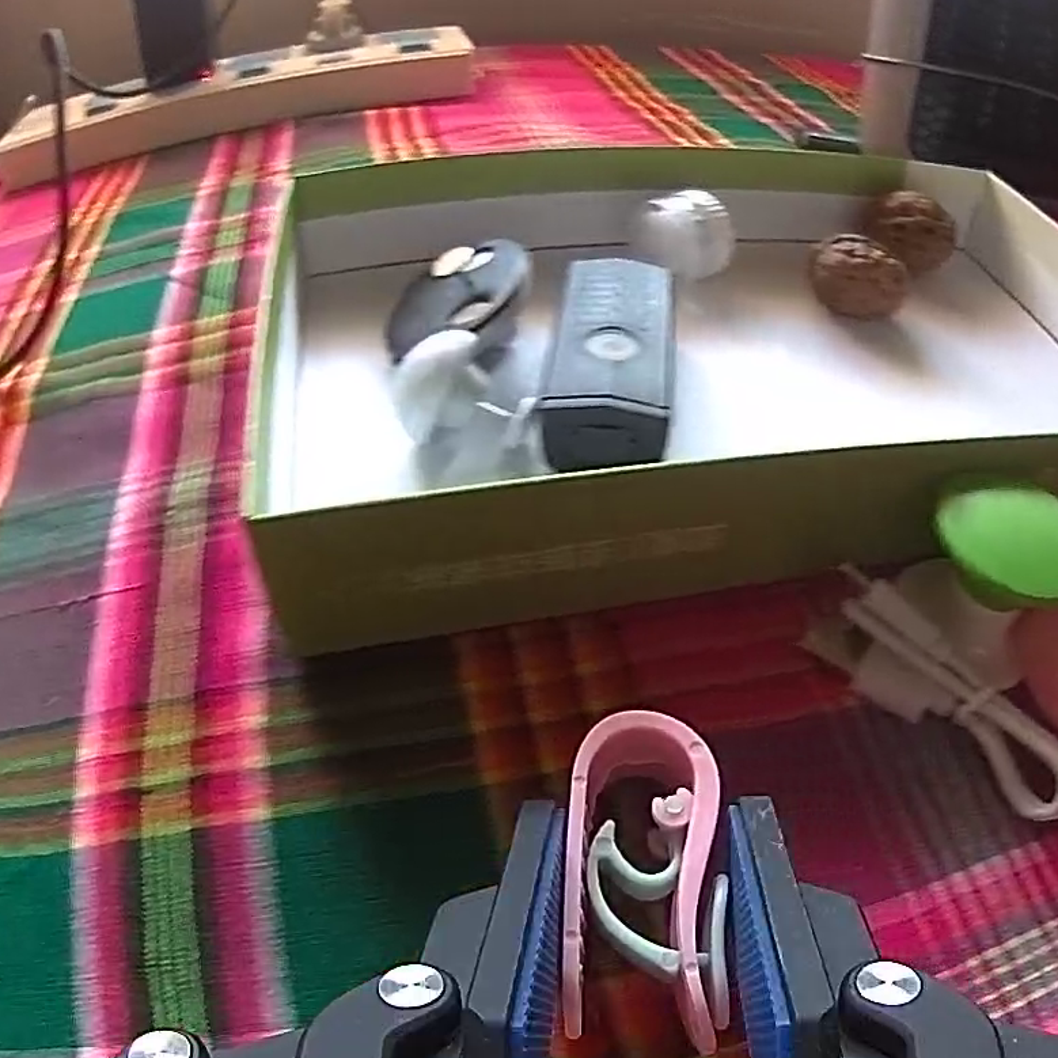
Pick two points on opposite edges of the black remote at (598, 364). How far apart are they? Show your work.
Physical size ≈ 2.6 cm
Edge pixels: (547, 362), (673, 367)
Size in the image = √((673 - 547)² + (367 - 362)²) = 126 px
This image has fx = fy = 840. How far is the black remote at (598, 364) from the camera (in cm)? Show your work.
Depth = focal length × physical size / size in the image = 840 × 2.6 / 126 = 17.3 cm
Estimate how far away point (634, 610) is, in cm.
15.8
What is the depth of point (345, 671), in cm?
14.4
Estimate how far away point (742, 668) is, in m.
0.153
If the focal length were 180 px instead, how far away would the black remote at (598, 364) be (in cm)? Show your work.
Depth = focal length × physical size / size in the image = 180 × 2.6 / 126 = 3.7 cm
